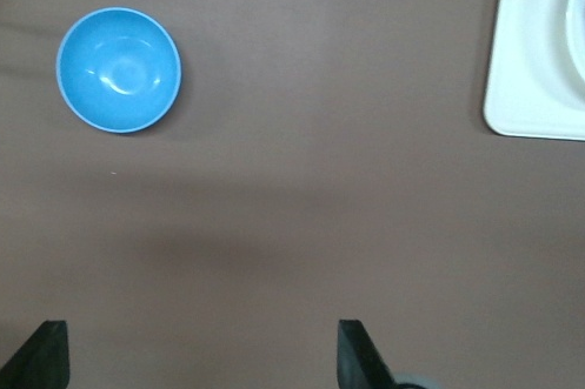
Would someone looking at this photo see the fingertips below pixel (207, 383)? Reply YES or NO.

NO

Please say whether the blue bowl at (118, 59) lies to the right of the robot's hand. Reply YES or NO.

NO

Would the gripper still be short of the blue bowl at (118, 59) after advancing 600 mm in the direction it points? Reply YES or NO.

NO

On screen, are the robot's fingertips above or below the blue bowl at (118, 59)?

below

